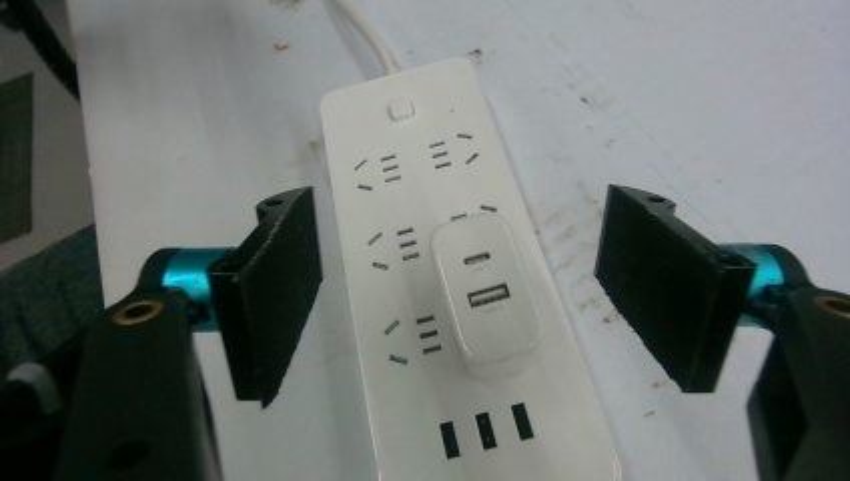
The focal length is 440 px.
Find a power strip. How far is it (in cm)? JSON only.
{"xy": [486, 413], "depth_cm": 16.3}
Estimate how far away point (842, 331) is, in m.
0.06
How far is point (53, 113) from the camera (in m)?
1.43
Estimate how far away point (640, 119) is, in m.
0.24
